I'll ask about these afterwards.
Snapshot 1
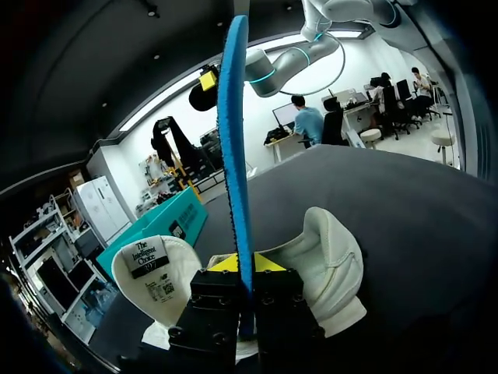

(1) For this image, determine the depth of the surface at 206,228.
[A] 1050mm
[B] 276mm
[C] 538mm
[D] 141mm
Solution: [C] 538mm
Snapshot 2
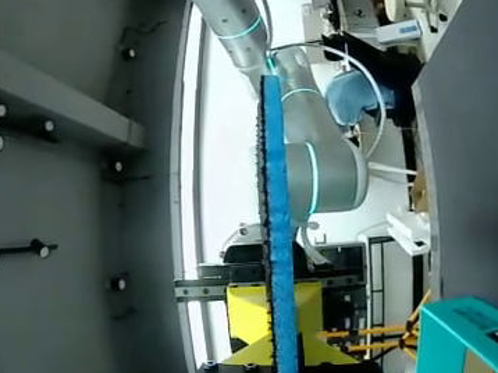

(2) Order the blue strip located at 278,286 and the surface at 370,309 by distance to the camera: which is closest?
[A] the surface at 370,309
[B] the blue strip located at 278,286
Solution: [B] the blue strip located at 278,286
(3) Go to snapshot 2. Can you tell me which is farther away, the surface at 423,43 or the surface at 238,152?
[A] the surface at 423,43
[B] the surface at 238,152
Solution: [B] the surface at 238,152
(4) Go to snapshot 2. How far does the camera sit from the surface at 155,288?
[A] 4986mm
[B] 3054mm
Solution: [B] 3054mm
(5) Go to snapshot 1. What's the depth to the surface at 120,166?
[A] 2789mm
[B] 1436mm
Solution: [A] 2789mm
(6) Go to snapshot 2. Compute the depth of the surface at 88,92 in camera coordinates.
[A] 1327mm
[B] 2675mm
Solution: [B] 2675mm
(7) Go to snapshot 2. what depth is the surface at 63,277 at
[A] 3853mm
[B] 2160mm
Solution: [B] 2160mm
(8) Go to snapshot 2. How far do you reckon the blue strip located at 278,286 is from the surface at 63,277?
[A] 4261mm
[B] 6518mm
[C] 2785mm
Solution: [C] 2785mm
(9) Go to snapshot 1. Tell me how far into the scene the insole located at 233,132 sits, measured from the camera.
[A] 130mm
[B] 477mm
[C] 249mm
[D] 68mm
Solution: [D] 68mm
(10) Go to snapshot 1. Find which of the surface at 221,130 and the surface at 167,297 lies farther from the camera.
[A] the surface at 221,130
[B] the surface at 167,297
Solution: [B] the surface at 167,297
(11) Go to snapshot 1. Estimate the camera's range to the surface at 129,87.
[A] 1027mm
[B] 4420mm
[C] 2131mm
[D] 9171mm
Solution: [C] 2131mm
